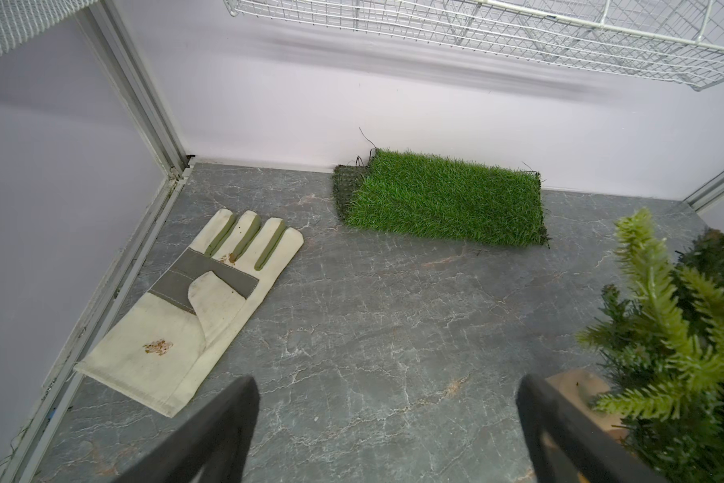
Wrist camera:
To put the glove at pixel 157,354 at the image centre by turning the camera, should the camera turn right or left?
left
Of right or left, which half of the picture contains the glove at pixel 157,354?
left
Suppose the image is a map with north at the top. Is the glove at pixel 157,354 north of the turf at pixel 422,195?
no
